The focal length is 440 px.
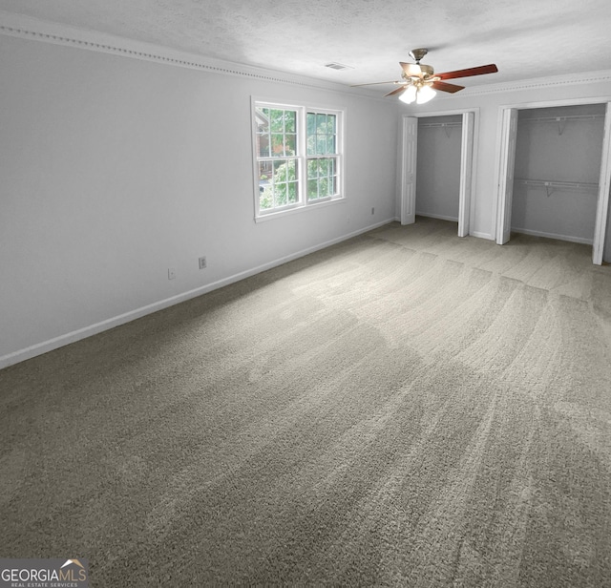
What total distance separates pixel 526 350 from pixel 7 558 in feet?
11.8

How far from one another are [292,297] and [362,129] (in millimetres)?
3706

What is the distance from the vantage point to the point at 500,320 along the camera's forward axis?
13.7 feet

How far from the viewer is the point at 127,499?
2.19 metres

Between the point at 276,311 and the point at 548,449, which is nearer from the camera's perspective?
the point at 548,449

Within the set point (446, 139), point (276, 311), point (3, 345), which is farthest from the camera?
point (446, 139)

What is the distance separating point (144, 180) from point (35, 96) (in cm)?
108

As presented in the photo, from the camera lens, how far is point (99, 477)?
2338 mm

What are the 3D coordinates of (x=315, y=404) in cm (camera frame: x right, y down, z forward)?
(7, 74, 295)

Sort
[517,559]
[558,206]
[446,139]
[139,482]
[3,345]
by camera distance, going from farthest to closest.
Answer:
[446,139], [558,206], [3,345], [139,482], [517,559]

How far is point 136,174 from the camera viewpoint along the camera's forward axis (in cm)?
408

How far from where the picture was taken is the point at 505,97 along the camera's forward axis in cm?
653

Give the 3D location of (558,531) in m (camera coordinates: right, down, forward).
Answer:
(1.13, 1.07, 1.99)

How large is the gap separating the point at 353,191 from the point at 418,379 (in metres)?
4.64

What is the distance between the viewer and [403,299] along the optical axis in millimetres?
4746

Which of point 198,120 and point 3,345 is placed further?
point 198,120

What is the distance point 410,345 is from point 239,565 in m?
2.35

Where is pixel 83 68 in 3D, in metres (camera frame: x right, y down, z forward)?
(-1.79, -1.82, 3.55)

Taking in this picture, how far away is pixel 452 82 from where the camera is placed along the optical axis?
631cm

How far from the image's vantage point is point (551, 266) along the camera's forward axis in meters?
5.79

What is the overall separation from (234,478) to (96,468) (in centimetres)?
77

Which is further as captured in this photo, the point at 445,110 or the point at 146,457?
the point at 445,110

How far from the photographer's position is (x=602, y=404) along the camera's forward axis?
291 cm
